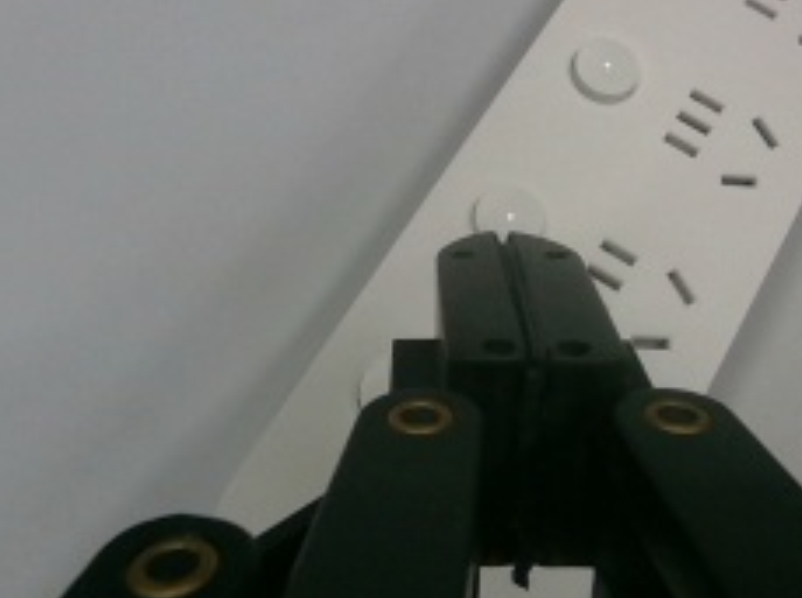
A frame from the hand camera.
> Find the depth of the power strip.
0.161 m
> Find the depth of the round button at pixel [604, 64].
0.165 m
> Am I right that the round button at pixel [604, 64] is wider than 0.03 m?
no
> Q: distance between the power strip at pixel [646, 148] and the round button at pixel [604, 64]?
0.021 m
